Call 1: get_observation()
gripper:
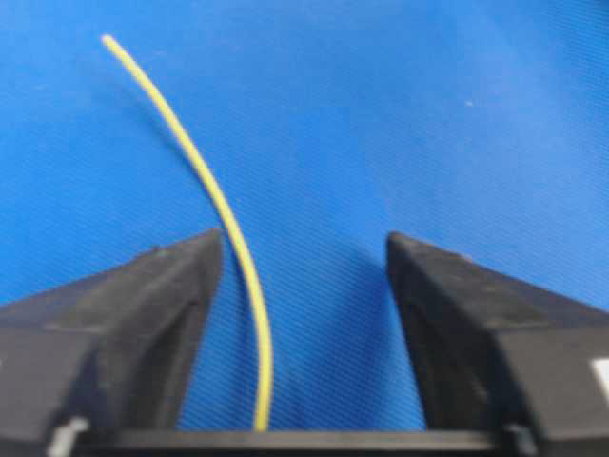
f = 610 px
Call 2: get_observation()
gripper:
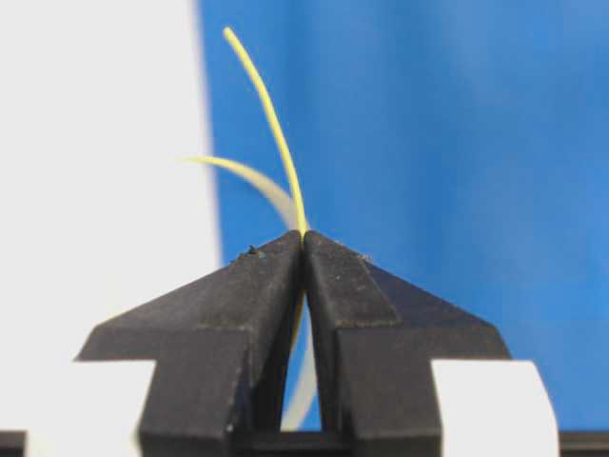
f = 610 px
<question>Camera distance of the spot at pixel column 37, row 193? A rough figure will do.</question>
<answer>26 cm, roughly.</answer>
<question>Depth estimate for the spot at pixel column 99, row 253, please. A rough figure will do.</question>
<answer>The spot at pixel column 99, row 253 sits about 26 cm away.</answer>
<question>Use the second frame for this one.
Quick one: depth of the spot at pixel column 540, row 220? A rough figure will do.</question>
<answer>28 cm, roughly.</answer>
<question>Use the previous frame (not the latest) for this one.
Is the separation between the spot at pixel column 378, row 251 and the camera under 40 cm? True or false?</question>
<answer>True.</answer>
